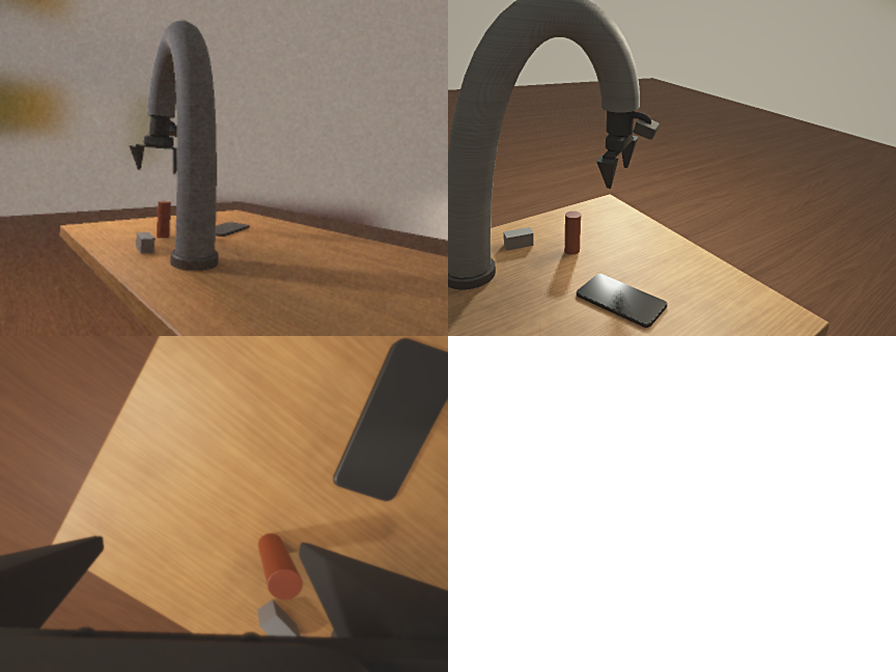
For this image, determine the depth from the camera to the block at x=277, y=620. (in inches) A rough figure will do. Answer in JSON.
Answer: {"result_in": 11}
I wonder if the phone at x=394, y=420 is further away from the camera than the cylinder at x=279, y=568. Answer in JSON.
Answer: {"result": true}
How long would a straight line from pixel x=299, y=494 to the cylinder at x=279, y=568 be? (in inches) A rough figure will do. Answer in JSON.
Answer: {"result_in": 4}
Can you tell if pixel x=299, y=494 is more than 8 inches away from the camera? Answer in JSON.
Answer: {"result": true}
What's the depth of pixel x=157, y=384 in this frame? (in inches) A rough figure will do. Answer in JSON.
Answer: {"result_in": 10}
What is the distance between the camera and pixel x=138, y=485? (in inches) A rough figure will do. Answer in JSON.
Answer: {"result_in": 11}
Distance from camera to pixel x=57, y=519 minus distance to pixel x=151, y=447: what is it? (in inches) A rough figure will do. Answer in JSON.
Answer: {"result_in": 31}
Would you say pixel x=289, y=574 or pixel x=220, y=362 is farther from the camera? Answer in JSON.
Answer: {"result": "pixel x=220, y=362"}
